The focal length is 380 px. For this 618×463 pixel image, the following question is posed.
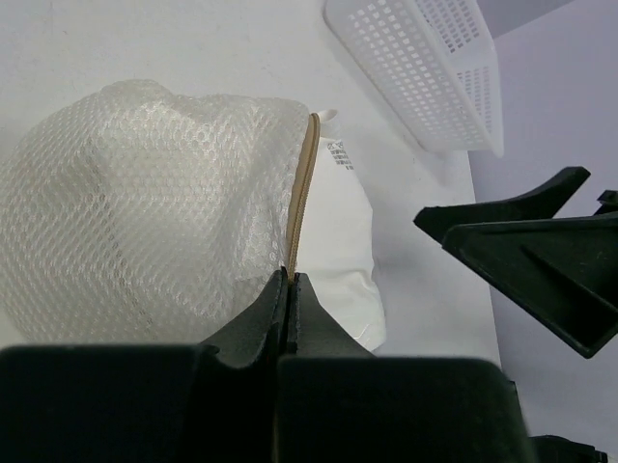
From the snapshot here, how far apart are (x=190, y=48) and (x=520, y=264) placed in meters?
0.268

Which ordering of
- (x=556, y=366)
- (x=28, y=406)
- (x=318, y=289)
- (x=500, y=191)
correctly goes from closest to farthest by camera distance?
1. (x=28, y=406)
2. (x=318, y=289)
3. (x=556, y=366)
4. (x=500, y=191)

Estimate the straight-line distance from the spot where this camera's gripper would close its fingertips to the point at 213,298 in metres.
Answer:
0.044

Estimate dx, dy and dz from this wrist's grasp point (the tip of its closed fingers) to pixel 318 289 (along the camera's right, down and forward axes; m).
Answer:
(0.011, 0.011, 0.047)

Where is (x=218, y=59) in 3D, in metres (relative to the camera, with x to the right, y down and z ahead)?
(-0.072, -0.142, 0.305)

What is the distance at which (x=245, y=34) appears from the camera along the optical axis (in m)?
0.334

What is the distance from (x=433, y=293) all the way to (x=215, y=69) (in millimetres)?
400

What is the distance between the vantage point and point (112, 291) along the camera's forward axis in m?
0.169

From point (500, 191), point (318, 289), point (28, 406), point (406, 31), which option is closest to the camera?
point (28, 406)

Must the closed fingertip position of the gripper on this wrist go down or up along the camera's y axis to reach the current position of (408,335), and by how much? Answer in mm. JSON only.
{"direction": "down", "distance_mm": 105}

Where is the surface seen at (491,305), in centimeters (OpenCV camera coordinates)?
(34.6, 13.5, 70.9)

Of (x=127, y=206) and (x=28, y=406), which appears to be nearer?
(x=28, y=406)

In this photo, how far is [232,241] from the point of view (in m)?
0.174

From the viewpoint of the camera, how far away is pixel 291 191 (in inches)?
6.72

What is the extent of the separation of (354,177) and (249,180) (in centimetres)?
7.3

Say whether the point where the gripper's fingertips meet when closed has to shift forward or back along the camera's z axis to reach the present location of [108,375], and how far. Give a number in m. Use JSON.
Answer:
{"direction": "back", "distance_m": 0.117}

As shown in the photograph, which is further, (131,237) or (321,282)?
(321,282)

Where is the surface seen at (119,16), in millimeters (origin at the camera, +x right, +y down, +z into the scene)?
(-124, -143, 246)

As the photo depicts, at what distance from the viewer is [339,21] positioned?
427mm

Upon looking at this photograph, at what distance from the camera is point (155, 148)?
6.89 inches

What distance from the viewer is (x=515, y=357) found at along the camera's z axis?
0.721 meters

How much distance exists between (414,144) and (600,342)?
447 millimetres

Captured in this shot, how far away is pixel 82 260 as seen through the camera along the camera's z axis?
6.66 inches

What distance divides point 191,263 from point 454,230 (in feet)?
0.408

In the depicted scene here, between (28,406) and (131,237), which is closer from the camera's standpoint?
(28,406)

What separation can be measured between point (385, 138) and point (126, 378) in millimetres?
504

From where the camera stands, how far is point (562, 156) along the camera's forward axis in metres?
0.695
